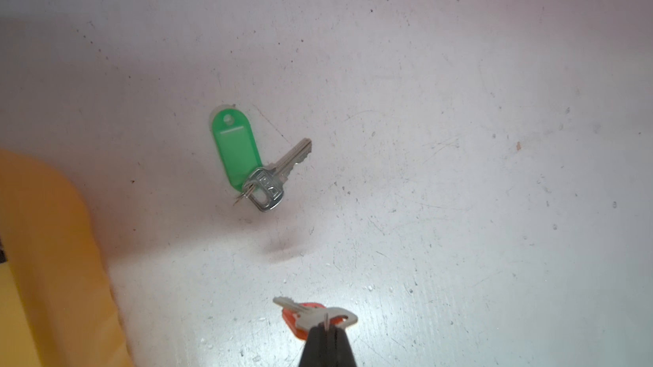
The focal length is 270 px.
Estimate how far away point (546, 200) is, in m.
0.229
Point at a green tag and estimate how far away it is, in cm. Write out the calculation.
Position in the image: (231, 129)
Edge pixels: (219, 154), (255, 143)
Size in the image = √((255 − 219)² + (154 − 143)²) = 38 px
Actual size ≈ 2.2 cm
Depth = focal length × actual size / size in the image = 270 × 2.2 / 38 = 15.6 cm
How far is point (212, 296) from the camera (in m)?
0.161
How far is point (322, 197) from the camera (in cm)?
17.8
